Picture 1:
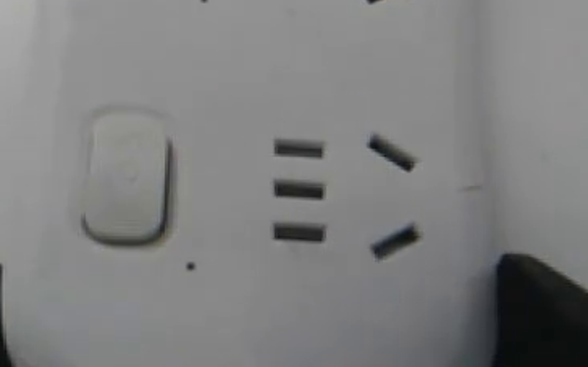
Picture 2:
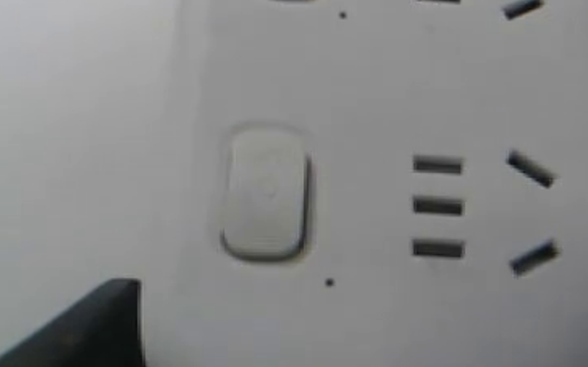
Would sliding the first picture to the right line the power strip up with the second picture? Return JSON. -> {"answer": "yes"}
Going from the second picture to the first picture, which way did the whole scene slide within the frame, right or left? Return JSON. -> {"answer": "left"}
